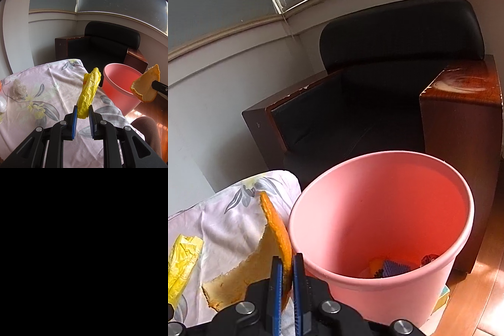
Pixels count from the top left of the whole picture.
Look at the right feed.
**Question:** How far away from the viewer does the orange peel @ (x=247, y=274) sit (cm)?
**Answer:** 13.1

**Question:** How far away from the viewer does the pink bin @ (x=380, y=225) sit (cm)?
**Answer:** 40.8

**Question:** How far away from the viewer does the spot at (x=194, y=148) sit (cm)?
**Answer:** 108.0

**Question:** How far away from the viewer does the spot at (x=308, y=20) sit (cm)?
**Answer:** 126.0

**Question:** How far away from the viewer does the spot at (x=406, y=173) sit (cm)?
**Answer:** 34.9

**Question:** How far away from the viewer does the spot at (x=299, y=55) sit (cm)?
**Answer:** 149.8

